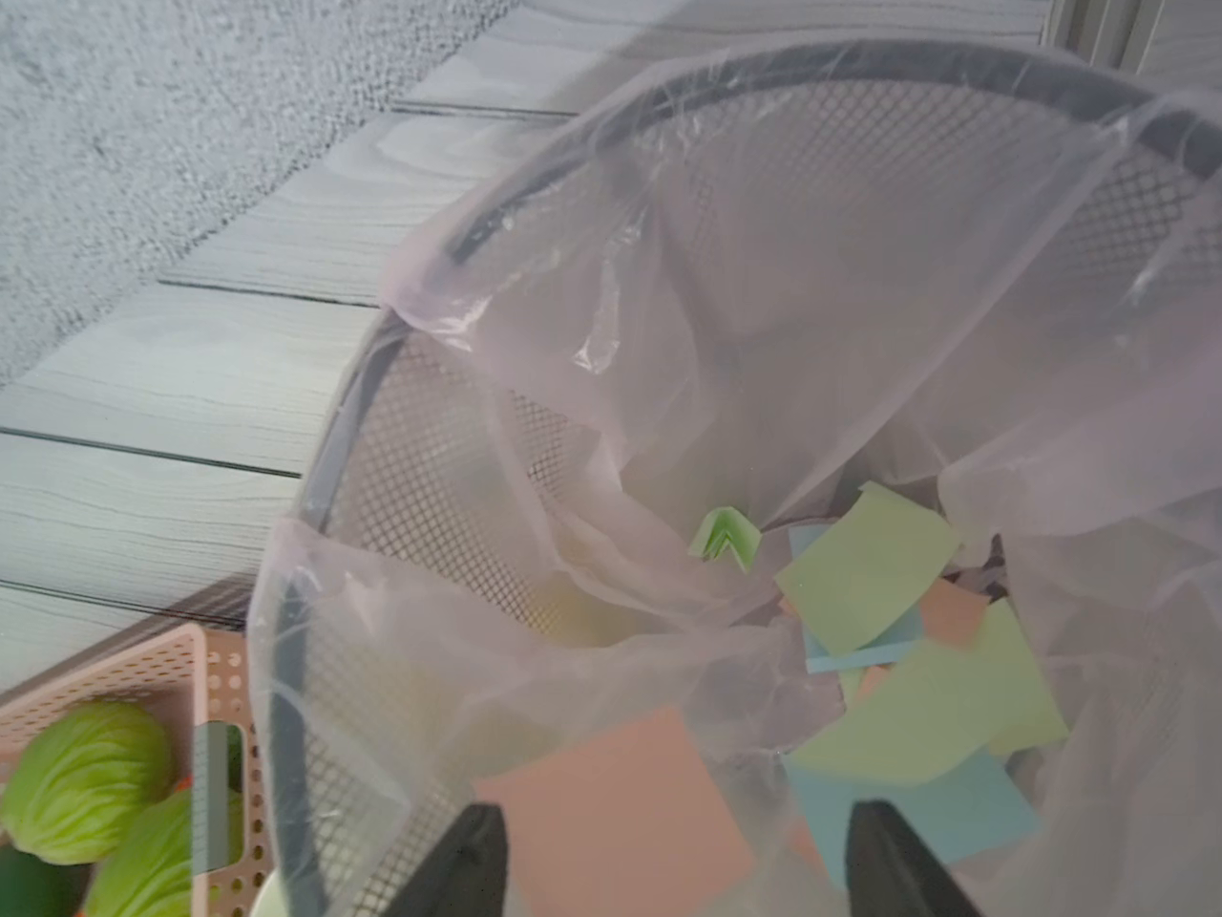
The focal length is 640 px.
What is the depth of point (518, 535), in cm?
22.3
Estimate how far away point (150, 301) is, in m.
0.297
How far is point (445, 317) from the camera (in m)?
0.177
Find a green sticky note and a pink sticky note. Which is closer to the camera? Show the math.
Green sticky note: at (865, 571), depth ≈ 29.0 cm
Pink sticky note: at (629, 846), depth ≈ 18.7 cm
Depths: 18.7 < 29.0
Answer: pink sticky note
